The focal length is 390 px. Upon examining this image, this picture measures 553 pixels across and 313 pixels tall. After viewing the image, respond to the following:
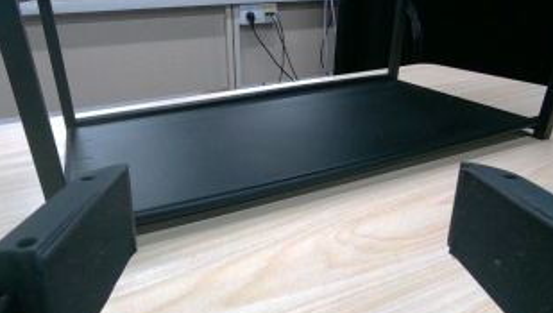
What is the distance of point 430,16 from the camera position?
4.227ft

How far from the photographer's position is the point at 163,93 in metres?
1.464

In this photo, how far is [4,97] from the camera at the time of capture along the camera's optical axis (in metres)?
1.231

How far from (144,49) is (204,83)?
264mm

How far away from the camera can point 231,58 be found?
1522 mm

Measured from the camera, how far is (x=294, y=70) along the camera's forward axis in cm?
169.2

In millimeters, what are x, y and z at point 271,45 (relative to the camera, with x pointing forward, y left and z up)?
(1589, 23, 453)

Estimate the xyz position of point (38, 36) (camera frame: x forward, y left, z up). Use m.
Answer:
(1.203, 0.760, 0.383)

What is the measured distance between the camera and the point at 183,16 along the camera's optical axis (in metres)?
1.383

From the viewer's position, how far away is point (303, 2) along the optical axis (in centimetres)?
158.6

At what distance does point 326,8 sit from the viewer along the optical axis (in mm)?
1640

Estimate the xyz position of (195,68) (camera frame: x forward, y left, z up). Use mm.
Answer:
(1483, 310, 337)

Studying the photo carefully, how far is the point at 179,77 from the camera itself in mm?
1469
